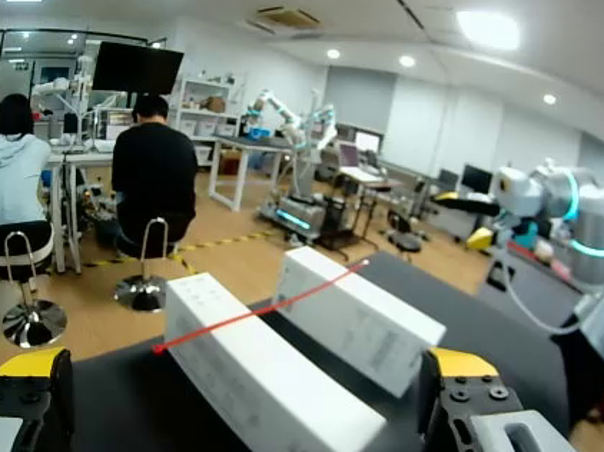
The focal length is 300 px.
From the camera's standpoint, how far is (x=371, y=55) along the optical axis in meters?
4.345

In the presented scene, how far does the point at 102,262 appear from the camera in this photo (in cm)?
171.4

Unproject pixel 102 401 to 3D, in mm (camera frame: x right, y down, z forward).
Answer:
(-216, 205, 247)

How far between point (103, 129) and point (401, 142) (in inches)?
194.22

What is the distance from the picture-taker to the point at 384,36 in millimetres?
3553

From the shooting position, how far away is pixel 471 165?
14.340ft

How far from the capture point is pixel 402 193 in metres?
3.452

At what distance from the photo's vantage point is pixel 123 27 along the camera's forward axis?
388.9cm

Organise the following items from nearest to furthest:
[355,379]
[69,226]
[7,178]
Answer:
[355,379] → [7,178] → [69,226]

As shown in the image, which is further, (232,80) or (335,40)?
(232,80)

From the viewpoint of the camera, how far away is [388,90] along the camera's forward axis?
5.258 m

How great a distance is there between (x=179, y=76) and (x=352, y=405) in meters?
4.927

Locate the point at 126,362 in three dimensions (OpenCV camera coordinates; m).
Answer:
(-0.218, 0.180, 0.314)

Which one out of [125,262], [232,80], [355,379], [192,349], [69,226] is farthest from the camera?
[232,80]

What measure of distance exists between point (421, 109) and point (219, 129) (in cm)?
360.6

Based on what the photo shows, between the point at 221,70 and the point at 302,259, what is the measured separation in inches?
195.39

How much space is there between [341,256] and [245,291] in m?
1.162

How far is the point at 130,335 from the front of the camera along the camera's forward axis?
49.69 inches

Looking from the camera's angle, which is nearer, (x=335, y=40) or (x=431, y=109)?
(x=335, y=40)

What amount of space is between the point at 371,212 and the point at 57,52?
18.670 feet

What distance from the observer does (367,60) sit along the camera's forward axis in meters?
4.764

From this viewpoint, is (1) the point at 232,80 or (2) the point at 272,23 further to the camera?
(1) the point at 232,80

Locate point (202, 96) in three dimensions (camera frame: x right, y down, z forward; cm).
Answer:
(-154.2, -211.0, 439.2)
